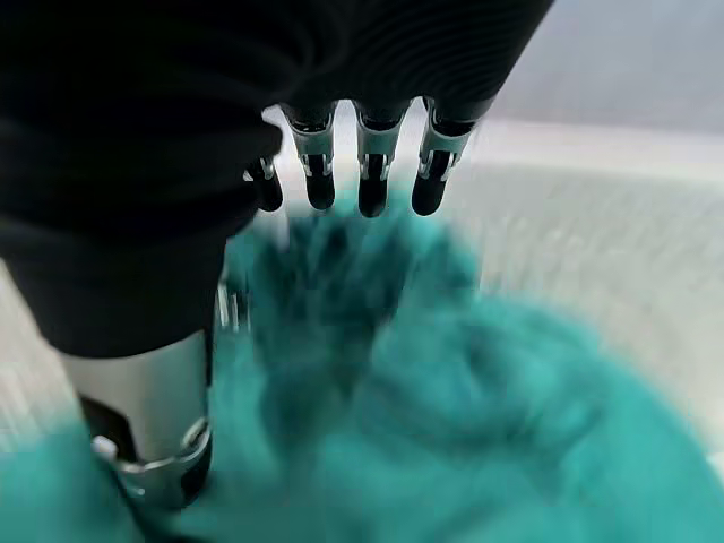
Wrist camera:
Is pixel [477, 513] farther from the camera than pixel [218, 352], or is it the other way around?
pixel [218, 352]

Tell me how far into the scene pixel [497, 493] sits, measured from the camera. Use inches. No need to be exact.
about 5 inches

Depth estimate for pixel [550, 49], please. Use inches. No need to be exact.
about 16 inches

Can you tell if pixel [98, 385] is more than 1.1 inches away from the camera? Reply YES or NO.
YES

